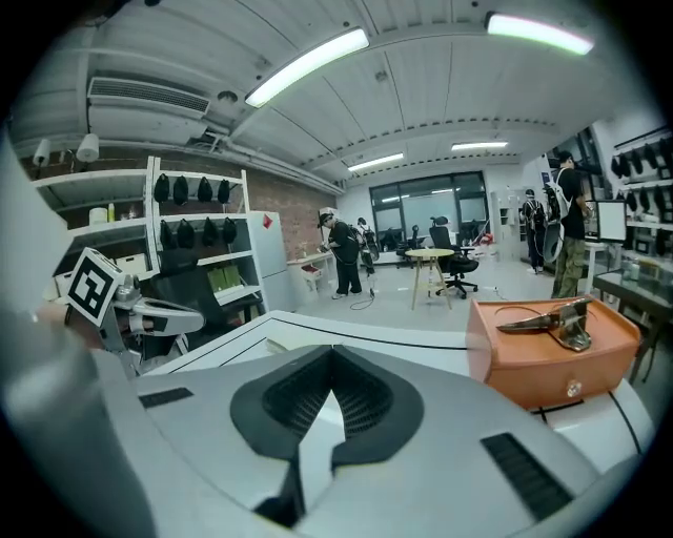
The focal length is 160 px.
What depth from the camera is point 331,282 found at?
346.7 cm

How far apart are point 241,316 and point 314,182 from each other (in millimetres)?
3343

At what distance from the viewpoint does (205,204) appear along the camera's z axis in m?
1.703

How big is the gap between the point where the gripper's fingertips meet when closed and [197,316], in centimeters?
21.0

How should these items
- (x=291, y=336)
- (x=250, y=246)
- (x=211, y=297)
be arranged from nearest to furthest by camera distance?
(x=291, y=336) < (x=211, y=297) < (x=250, y=246)

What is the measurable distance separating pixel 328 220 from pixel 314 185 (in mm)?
2010

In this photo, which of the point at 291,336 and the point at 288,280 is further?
the point at 288,280

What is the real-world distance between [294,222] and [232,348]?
10.881 feet

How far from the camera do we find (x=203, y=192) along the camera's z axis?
1.156m

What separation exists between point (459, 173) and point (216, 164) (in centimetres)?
569.8

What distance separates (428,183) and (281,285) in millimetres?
4712

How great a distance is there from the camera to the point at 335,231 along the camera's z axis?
2.462 meters

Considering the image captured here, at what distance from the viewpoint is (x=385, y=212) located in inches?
183.99

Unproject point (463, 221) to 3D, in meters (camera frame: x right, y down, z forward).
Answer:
(3.688, -1.321, 3.781)

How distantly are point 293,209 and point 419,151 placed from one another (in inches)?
131.44

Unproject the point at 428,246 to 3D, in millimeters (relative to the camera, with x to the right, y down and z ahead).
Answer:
(2542, -559, 3975)

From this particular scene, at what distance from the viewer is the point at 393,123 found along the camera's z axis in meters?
2.123

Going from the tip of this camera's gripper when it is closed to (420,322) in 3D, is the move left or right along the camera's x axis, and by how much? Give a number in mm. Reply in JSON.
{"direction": "right", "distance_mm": 968}

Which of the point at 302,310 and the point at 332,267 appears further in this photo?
the point at 332,267

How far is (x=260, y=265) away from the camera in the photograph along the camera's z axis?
1.842 meters

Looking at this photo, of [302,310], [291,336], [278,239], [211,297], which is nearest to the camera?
[291,336]

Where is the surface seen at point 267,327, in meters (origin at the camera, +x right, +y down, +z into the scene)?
(-0.187, 0.167, 0.401)

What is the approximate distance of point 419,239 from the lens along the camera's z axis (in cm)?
414.9

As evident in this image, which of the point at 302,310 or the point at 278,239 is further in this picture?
the point at 302,310

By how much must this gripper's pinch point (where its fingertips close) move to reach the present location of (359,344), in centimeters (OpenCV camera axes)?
(5.3, 9.9, 18.5)

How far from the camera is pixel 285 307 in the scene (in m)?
2.188

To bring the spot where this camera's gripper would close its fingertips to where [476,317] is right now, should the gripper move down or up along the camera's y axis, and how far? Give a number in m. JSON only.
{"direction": "down", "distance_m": 0.023}
